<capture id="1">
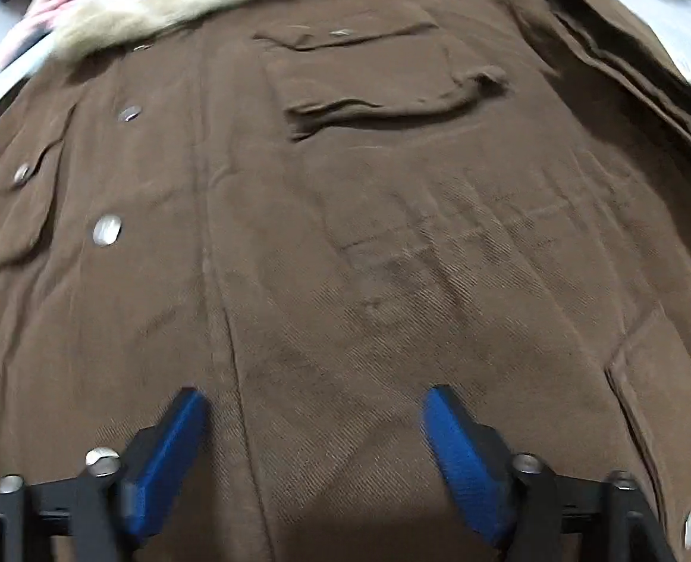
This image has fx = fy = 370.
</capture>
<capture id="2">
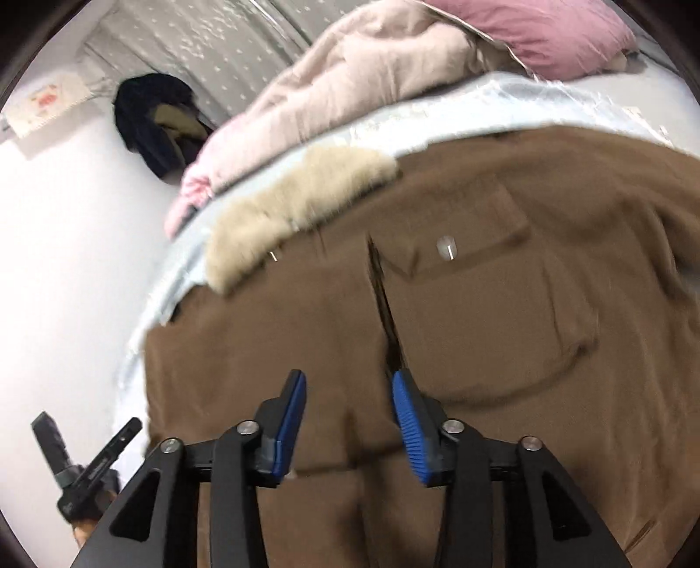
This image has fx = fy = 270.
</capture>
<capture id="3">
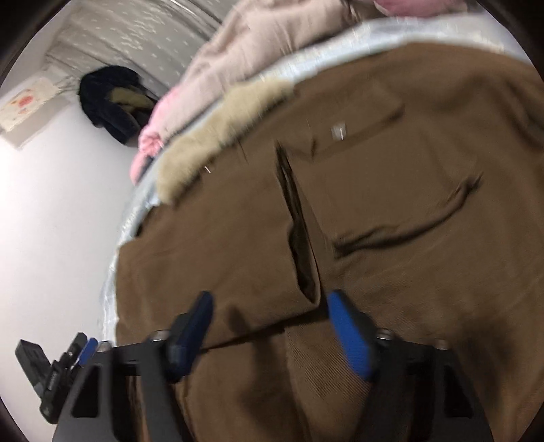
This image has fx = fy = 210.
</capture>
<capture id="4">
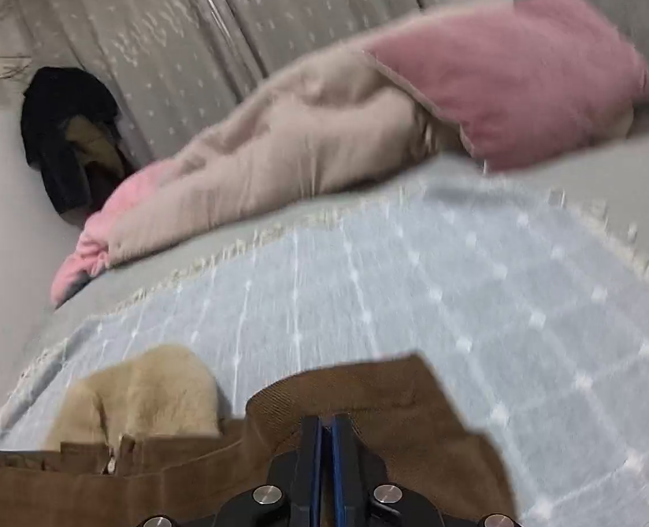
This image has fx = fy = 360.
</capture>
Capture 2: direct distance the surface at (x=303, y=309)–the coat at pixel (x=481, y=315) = 13.2 centimeters
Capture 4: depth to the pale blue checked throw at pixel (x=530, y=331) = 24.8 centimeters
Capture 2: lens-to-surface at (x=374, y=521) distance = 11.6 centimeters
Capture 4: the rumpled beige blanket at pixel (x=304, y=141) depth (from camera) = 62.5 centimeters
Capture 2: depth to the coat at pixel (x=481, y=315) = 14.6 centimeters
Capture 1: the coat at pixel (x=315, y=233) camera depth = 13.7 centimeters
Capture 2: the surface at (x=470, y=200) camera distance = 18.9 centimeters
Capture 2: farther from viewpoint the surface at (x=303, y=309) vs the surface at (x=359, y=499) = the surface at (x=303, y=309)
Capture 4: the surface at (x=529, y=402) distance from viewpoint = 19.9 centimeters
